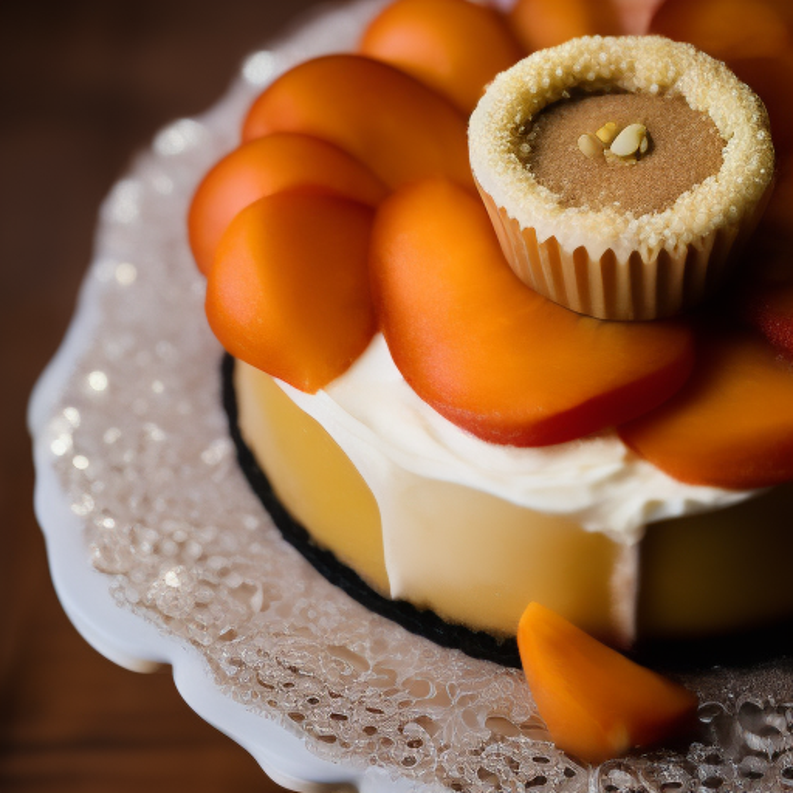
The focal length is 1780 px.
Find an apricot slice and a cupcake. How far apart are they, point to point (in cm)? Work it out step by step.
Apricot slice: at (505, 332), depth ≈ 28.2 cm
Cupcake: at (621, 172), depth ≈ 28.3 cm
Difference in the image plane ≈ 3.1 cm
Depth difference = 28.3 - 28.2 = 0.1 cm
Distance = √(difference in the image plane² + depth difference²) = √(3.1² + 0.1²) = 3.1 cm
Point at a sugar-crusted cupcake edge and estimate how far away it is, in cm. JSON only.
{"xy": [624, 76], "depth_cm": 29.8}
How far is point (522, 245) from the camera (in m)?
0.281
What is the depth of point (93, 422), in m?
0.356
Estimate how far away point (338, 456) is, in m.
0.305
